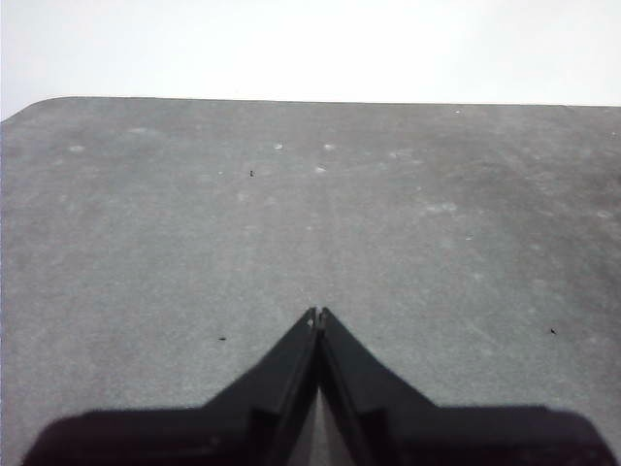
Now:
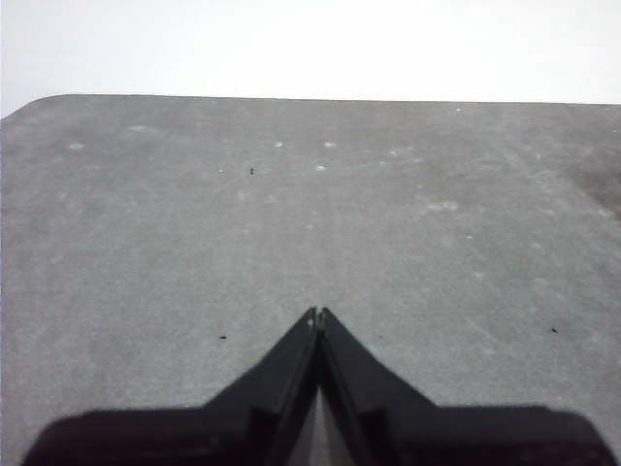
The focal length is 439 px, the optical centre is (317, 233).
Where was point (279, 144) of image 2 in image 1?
[279, 146]
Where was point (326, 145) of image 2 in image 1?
[326, 147]
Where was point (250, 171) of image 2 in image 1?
[250, 173]
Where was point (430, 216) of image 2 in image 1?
[429, 218]
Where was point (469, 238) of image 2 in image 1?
[468, 239]
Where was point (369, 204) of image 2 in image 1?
[368, 206]
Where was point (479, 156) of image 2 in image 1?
[478, 158]
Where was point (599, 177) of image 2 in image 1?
[598, 178]
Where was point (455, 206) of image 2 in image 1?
[454, 208]
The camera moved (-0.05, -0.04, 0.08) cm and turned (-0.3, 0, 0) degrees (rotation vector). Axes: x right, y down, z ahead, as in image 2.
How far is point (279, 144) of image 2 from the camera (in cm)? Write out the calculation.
Match in image 1: (279, 146)
Lens distortion: small
With the camera's turn undone = (279, 146) rotated by (0.3, 0, 0) degrees = (279, 144)
Shift in x = 279 - 279 = 0 px, too small to triangulate
Estimated depth ~ 55.2 cm
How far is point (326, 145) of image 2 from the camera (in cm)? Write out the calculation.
Match in image 1: (326, 147)
Lens distortion: small
With the camera's turn undone = (326, 147) rotated by (0.3, 0, 0) degrees = (326, 145)
Shift in x = 326 - 326 = 0 px, too small to triangulate
Estimated depth ~ 55.6 cm
